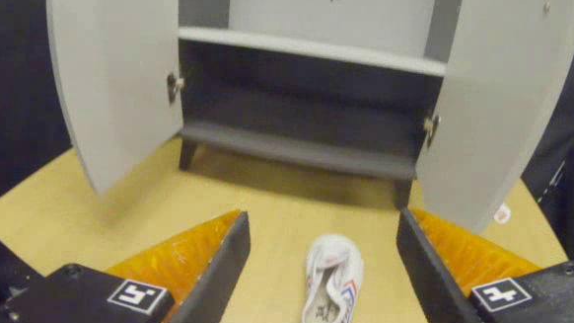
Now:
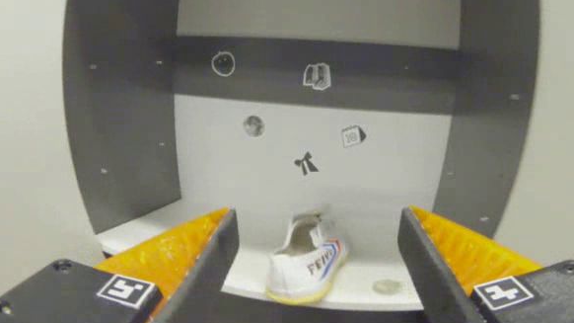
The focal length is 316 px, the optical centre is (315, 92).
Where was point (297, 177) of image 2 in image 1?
[325, 1]
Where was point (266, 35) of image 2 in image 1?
out of view
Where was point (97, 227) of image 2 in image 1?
[179, 19]
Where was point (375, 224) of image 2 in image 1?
[382, 46]
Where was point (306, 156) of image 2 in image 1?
out of view
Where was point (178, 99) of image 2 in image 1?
out of view
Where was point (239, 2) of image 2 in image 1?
out of view
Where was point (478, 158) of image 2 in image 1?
out of view
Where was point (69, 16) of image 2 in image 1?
out of view
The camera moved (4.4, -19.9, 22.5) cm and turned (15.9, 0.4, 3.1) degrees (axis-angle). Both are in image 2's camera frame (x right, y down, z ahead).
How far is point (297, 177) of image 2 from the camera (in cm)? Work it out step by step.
In image 1: (325, 1)
Lens distortion: too large to triangulate
Depth ~ 53.8 cm
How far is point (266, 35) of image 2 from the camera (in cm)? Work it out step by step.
In image 1: out of view, so can't triangulate
Depth ~ 52.0 cm
